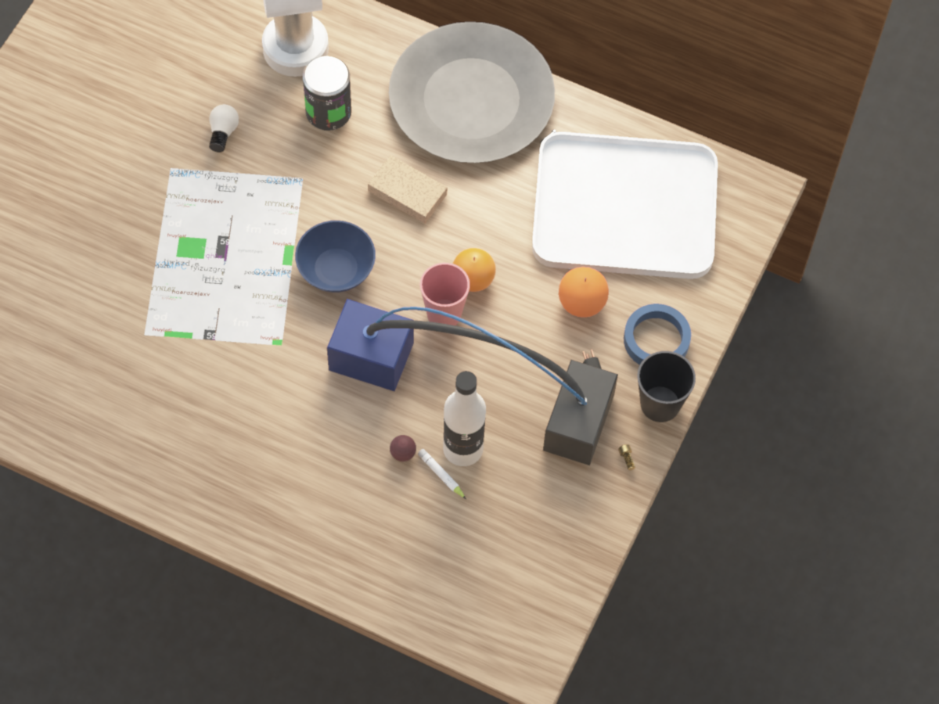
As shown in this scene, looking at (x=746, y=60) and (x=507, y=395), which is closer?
(x=507, y=395)

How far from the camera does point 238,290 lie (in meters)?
3.444

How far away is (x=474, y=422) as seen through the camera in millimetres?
3195

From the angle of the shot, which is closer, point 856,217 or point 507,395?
point 507,395

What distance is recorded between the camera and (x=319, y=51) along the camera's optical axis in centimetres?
360.3

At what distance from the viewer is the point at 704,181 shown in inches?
139.63

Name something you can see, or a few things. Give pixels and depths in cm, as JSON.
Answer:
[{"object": "ball", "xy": [403, 448], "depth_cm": 329.0}, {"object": "bulb", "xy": [222, 126], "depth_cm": 353.2}]

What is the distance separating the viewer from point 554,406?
328.6 cm

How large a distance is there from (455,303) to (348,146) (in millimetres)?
384

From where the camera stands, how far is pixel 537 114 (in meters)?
3.580

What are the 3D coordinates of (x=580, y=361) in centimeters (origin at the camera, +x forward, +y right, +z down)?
(340.3, 16.8, 1.5)

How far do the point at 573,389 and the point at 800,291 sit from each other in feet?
3.930

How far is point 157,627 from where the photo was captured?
4.018 metres

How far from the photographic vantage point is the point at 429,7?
4.132 metres

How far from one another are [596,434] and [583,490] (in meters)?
0.095

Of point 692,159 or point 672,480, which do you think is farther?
point 672,480

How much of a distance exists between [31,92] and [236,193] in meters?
0.384

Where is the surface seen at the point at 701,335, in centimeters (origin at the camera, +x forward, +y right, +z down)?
(342.7, 35.5, -2.5)
